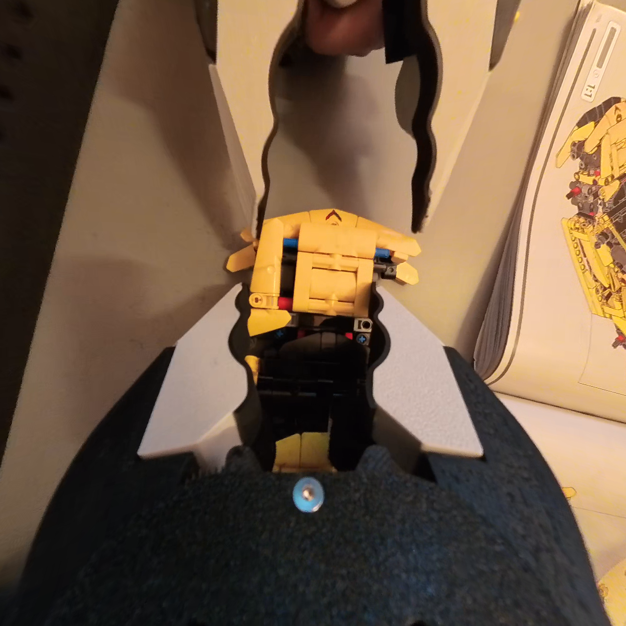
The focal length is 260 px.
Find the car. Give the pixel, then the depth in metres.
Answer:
(325, 271), 0.137 metres

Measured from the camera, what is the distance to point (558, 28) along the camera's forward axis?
0.575 ft

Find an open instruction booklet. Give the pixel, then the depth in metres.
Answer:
(558, 237), 0.176 metres

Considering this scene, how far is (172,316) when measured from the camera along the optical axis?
17.3 cm

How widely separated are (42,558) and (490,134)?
267 mm

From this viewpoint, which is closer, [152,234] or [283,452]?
[283,452]

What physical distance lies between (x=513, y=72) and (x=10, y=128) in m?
0.30

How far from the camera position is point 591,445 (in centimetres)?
16.7

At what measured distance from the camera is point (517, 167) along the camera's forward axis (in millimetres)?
180

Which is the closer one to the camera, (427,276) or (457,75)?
(457,75)

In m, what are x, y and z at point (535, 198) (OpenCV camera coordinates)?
(0.151, -0.078, 0.177)

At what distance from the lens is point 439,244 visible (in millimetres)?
181

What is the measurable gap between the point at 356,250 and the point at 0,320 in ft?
0.69

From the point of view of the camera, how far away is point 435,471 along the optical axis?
0.186 feet

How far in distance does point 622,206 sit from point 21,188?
0.38 m

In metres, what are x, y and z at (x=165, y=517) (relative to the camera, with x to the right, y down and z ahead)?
(-0.026, 0.036, 0.046)

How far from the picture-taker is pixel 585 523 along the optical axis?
0.578 ft

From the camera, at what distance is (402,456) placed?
0.218 feet
